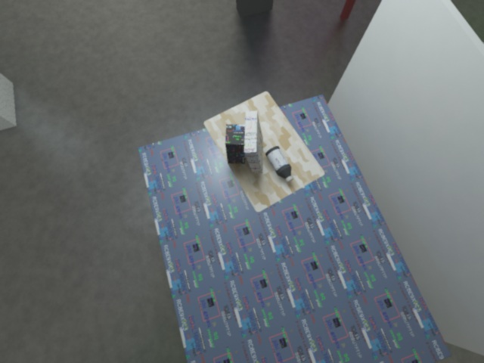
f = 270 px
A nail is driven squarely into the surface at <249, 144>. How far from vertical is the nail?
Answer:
approximately 10°
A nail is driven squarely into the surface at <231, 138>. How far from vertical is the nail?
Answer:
approximately 0°
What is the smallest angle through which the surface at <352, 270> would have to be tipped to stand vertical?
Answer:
approximately 90°
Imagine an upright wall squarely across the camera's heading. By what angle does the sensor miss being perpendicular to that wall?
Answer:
approximately 18°
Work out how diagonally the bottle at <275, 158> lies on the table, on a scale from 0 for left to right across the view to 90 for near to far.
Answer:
approximately 63°
